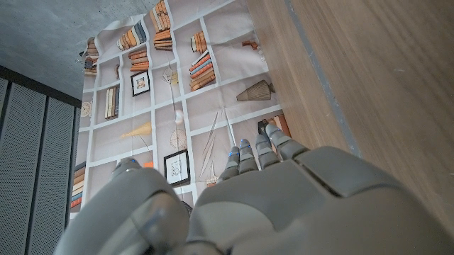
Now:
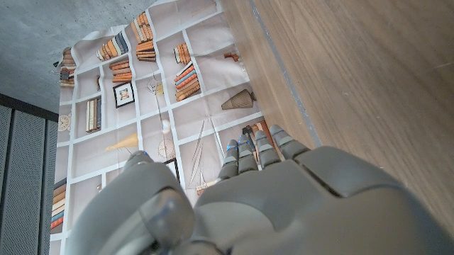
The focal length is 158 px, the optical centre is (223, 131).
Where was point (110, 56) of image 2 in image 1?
[129, 45]
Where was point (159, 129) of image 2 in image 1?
[173, 119]
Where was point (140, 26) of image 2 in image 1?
[158, 15]
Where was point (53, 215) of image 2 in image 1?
[73, 195]
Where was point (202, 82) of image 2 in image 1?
[217, 72]
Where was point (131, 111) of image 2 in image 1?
[146, 100]
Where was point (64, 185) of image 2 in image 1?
[84, 168]
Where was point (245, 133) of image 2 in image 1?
[260, 128]
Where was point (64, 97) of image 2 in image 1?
[87, 85]
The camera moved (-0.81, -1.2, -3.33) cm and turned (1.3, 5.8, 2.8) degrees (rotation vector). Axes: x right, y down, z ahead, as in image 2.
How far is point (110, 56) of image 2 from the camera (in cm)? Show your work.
Match in image 1: (129, 45)
Lens distortion: small, but non-square pixels can throw off triangulation
Depth by eye: about 80.5 cm
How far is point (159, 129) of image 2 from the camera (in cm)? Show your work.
Match in image 1: (173, 119)
Lens distortion: small
With the camera's turn undone = (173, 119) rotated by (-1.3, -5.8, -2.8) degrees = (154, 125)
Shift in x = 154 - 159 = -5 px, too small to triangulate
Depth by eye: about 63.0 cm
